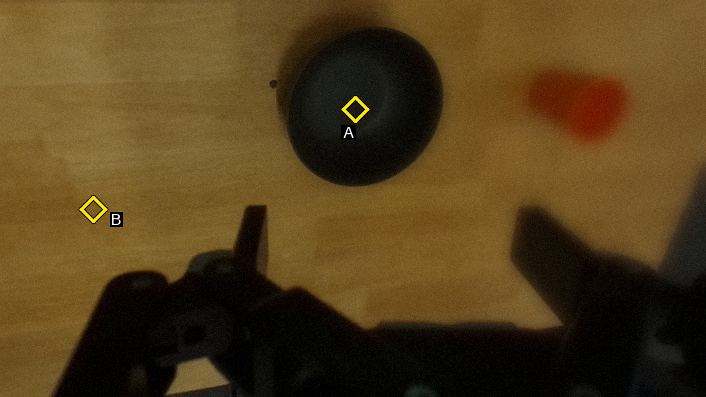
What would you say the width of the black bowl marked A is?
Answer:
174 mm
